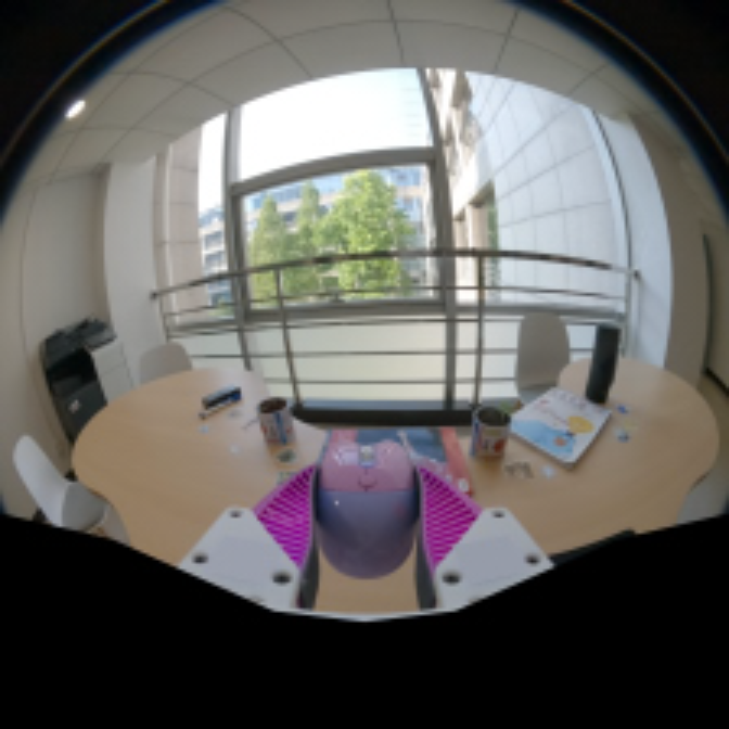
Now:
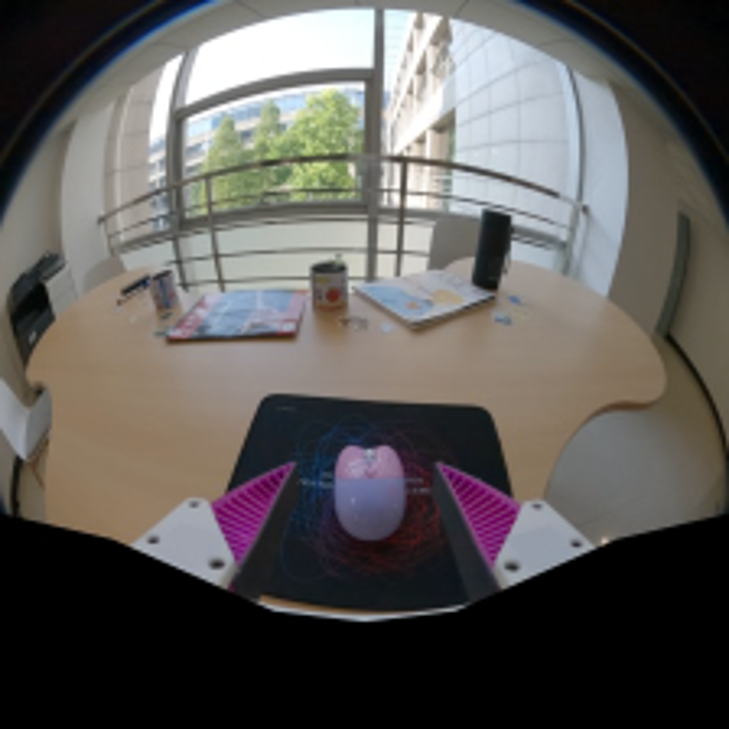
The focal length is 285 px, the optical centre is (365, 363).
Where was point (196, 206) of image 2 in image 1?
[263, 298]
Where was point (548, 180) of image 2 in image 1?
[599, 251]
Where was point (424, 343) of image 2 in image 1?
[581, 480]
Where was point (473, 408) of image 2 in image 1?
[626, 531]
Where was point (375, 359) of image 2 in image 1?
[554, 509]
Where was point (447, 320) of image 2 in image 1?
[588, 450]
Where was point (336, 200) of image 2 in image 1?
[413, 299]
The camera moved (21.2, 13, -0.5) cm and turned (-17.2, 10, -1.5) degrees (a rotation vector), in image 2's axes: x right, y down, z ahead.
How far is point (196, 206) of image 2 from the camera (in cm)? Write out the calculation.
Match in image 1: (263, 298)
Lens distortion: too large to triangulate
Estimated depth ≈ 158.5 cm
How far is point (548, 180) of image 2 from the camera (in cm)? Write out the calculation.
Match in image 1: (599, 251)
Lens distortion: too large to triangulate
Estimated depth ≈ 154.2 cm
